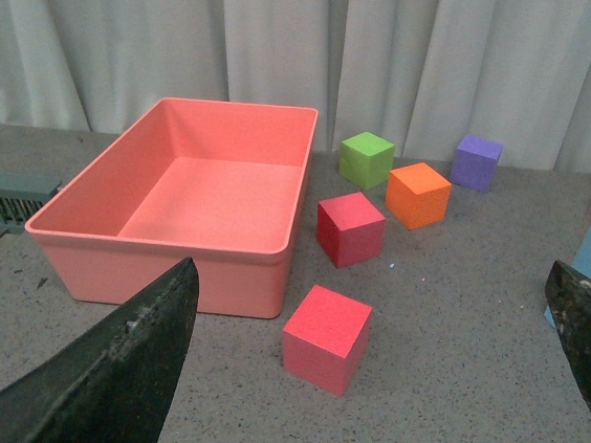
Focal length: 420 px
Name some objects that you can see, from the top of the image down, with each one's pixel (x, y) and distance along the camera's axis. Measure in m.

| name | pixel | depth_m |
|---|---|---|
| purple cube | [476, 158] | 0.641 |
| green cube | [367, 158] | 0.625 |
| pink plastic bin | [221, 185] | 0.630 |
| orange cube | [417, 195] | 0.534 |
| pink cube | [350, 230] | 0.470 |
| pink cube | [325, 340] | 0.343 |

